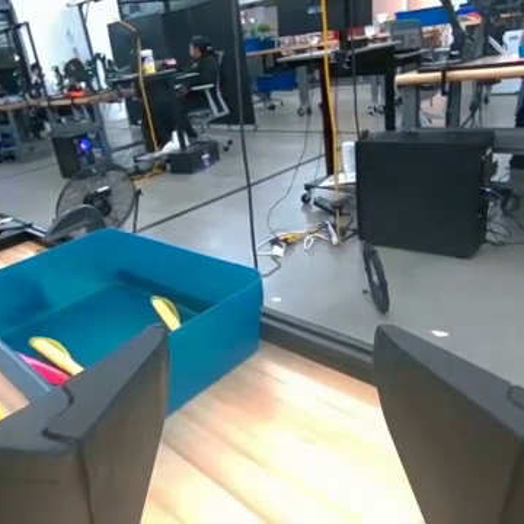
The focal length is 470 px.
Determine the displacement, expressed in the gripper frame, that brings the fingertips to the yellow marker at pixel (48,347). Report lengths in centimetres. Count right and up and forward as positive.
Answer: [-17.4, -16.2, 27.6]
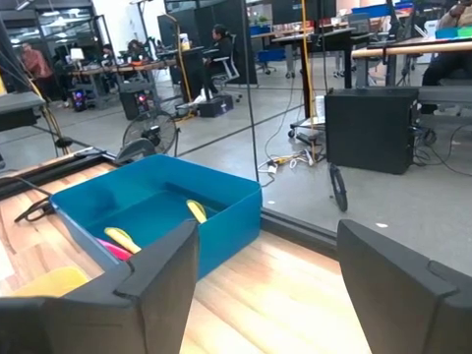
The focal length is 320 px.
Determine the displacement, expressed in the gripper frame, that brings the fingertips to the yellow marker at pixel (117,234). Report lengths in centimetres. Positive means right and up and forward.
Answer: [-17.4, -16.2, 27.7]
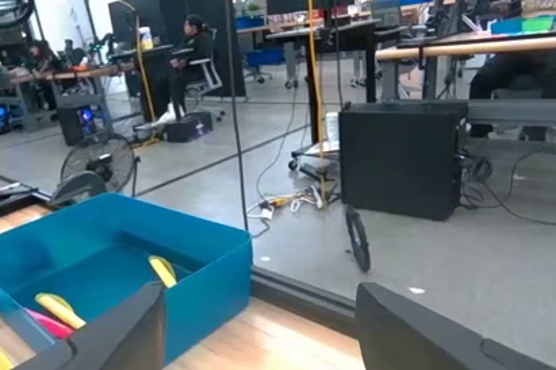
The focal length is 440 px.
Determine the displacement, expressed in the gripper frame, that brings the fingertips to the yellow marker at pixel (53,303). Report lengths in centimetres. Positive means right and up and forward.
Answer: [-17.5, -16.2, 27.7]
